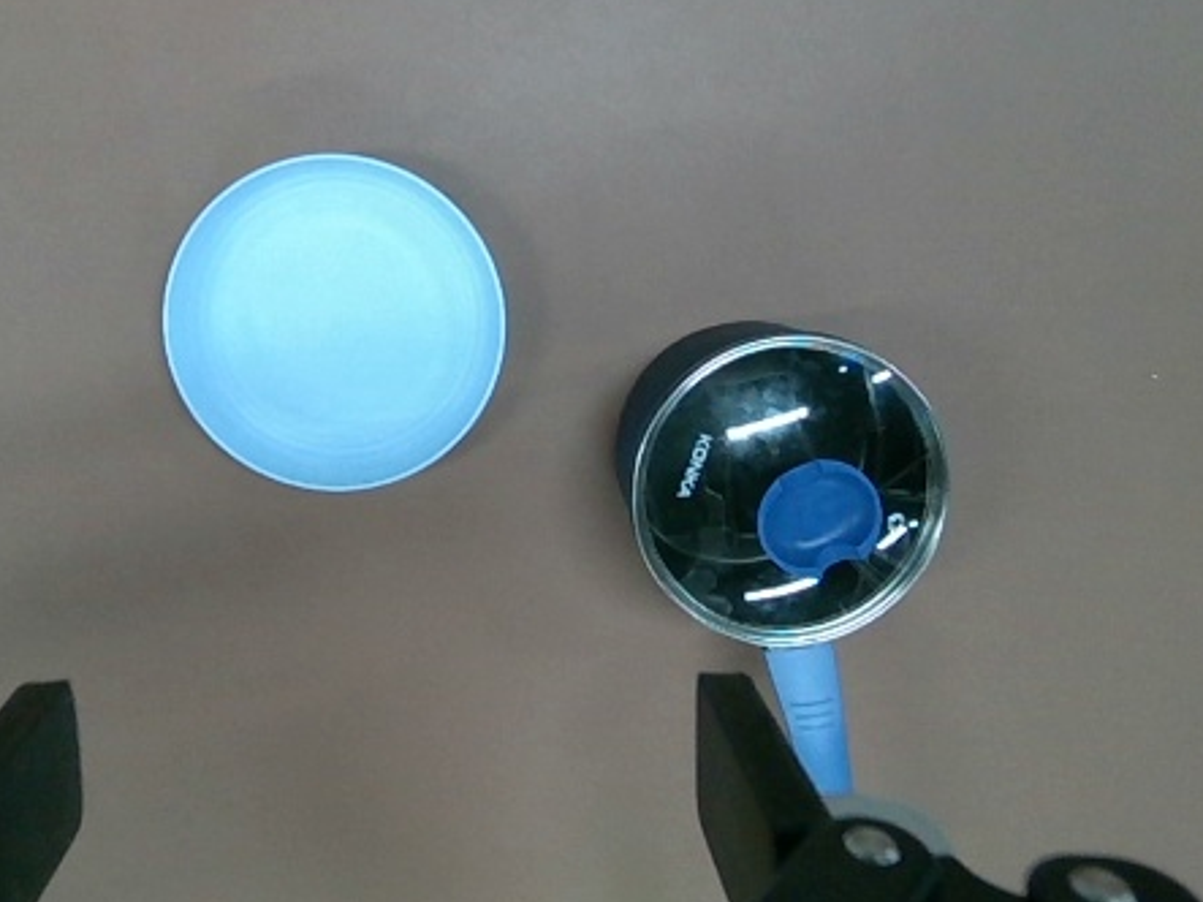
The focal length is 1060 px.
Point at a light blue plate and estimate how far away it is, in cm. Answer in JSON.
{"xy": [332, 308], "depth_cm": 62.4}
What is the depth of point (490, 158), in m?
0.625
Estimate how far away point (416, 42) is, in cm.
61.4
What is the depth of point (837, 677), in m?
0.608
